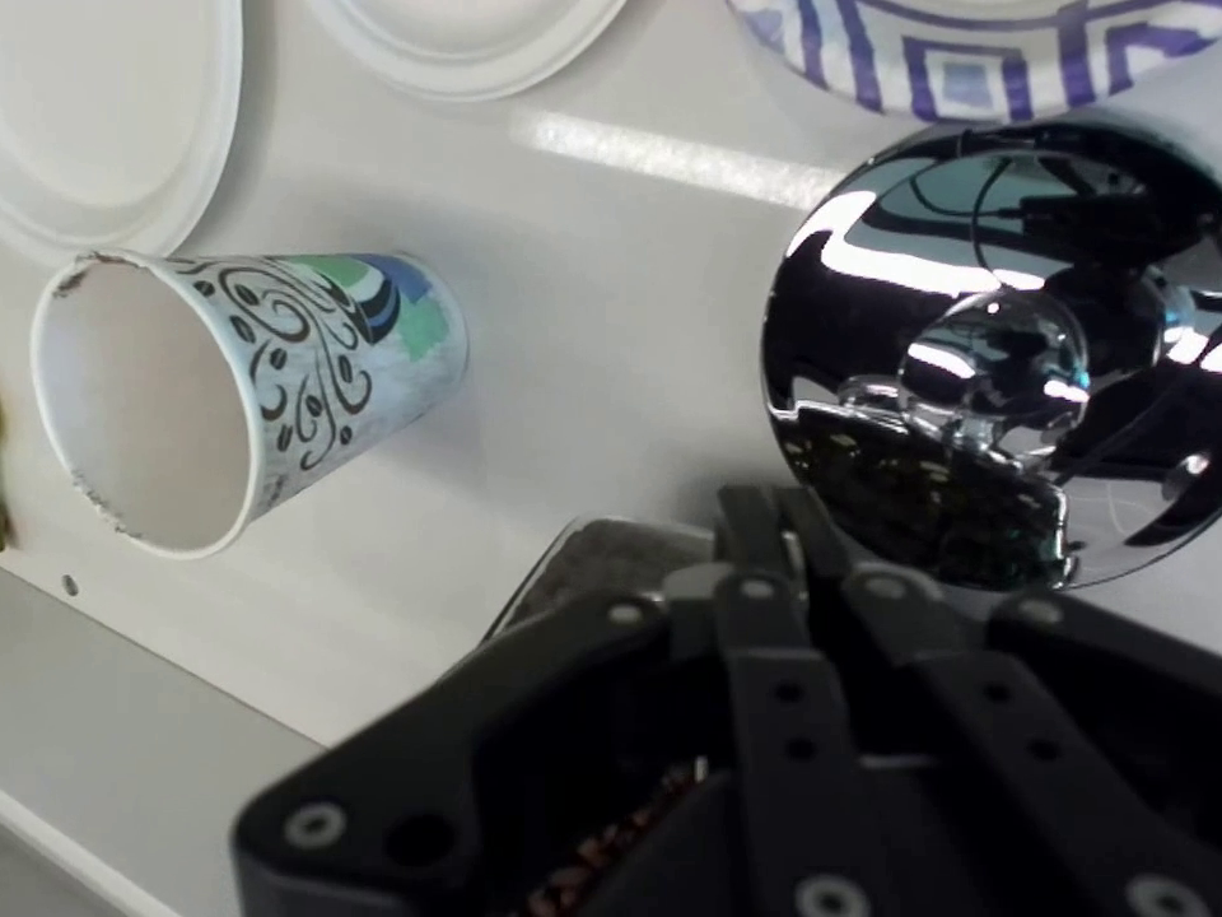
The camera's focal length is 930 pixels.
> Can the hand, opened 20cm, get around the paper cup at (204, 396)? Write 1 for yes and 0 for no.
1
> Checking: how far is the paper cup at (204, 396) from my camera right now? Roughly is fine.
around 30cm
